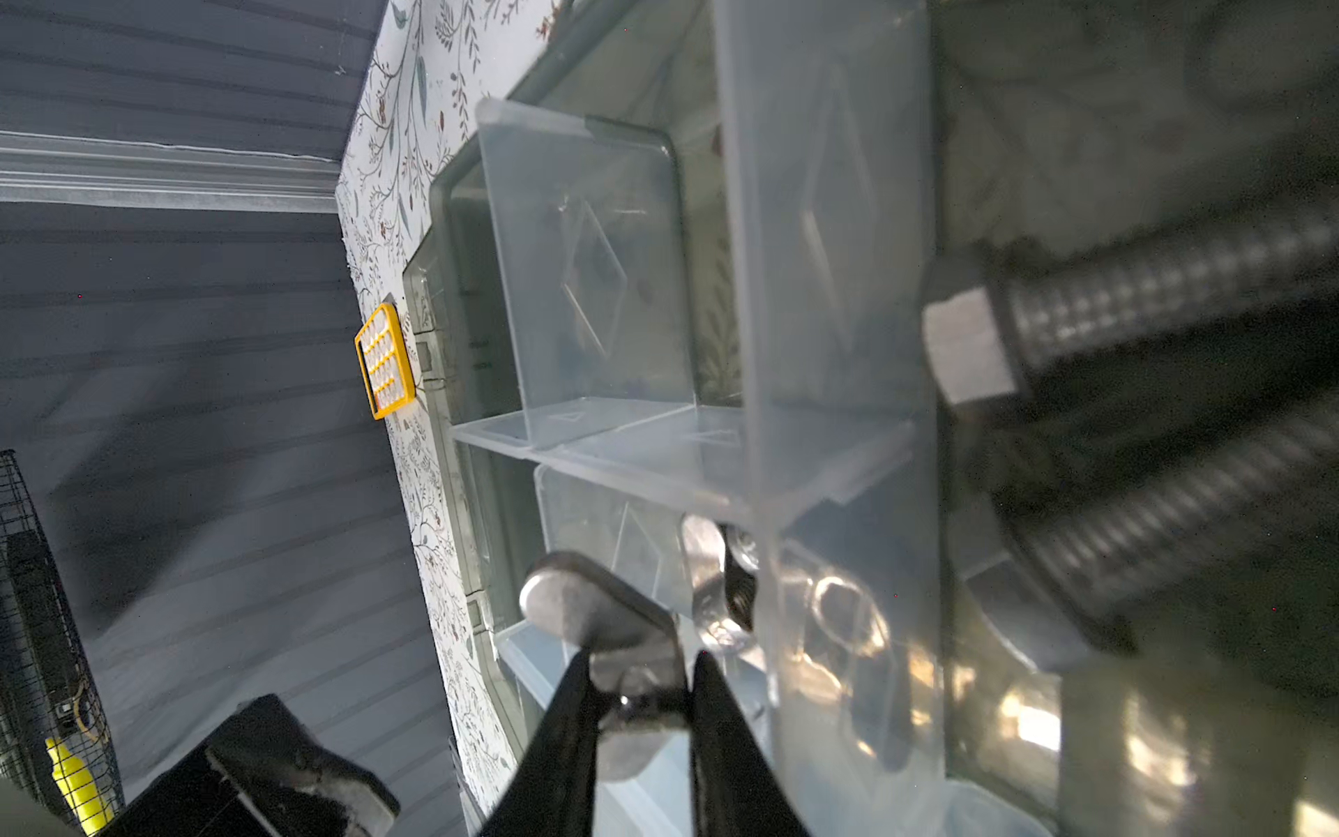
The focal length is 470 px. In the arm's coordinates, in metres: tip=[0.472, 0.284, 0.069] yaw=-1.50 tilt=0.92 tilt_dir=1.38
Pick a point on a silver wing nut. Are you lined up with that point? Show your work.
Silver wing nut: pixel (580, 601)
Spot straight below the gripper: (797, 573)
Error right in the picture ≈ -0.006 m
Error up in the picture ≈ 0.017 m (measured in the arm's xy plane; from this camera angle, the point appears below the landing spot)
Picture right, in the arm's axes = (cos(yaw), sin(yaw)) = (cos(-1.50), sin(-1.50)) = (0.071, -0.997)
Picture up, in the arm's axes = (-sin(yaw), cos(yaw)) = (0.997, 0.071)
Move = error right · picture right + error up · picture up = -0.006 · (0.071, -0.997) + 0.017 · (0.997, 0.071) = (0.017, 0.007) m
New position = tip + move = (0.472, 0.284) + (0.017, 0.007) = (0.489, 0.291) m
Length of the move = √(0.017² + 0.007²) = 0.018 m
Lined up (within 0.02 m)? 0.018 < 0.02, so yes
